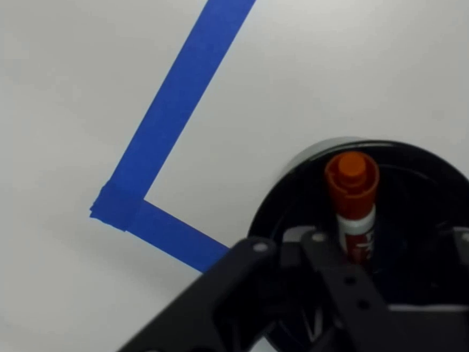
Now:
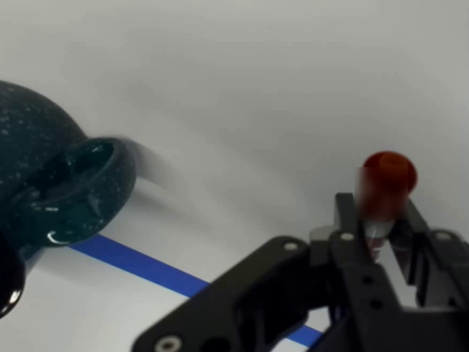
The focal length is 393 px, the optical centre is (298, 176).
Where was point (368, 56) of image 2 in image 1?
out of view
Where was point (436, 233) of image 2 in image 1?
on the gripper
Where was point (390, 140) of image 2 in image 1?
out of view
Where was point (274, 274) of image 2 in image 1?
on the gripper
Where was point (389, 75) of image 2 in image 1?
out of view
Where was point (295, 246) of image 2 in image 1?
on the gripper
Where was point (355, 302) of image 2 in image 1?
on the gripper
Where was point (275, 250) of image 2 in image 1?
on the gripper
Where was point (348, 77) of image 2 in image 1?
out of view
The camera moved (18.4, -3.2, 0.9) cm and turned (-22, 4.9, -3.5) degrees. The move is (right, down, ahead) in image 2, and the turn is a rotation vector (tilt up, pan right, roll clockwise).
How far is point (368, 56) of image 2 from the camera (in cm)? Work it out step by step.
Same point in image 1: out of view, so can't triangulate
Depth by eye ≈ 22.5 cm
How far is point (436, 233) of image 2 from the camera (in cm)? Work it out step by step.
Same point in image 1: it moves with the camera, so can't triangulate
Depth by eye ≈ 12.9 cm
